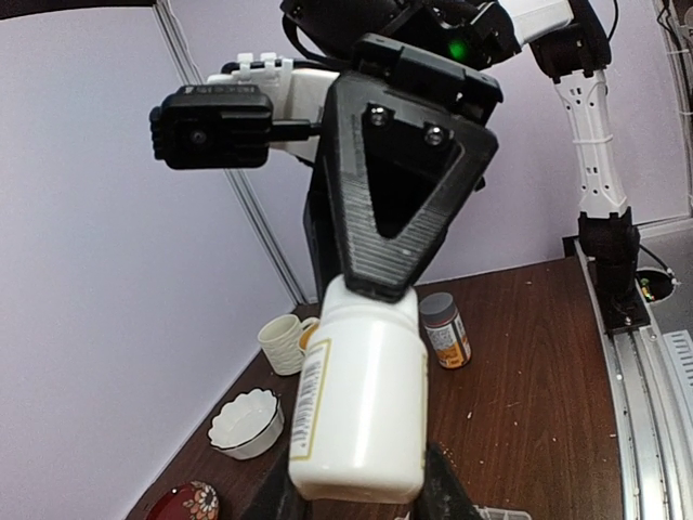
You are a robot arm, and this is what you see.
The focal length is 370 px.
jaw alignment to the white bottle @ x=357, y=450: left by 0.0 inches, up by 1.0 inches
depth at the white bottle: 2.6 inches
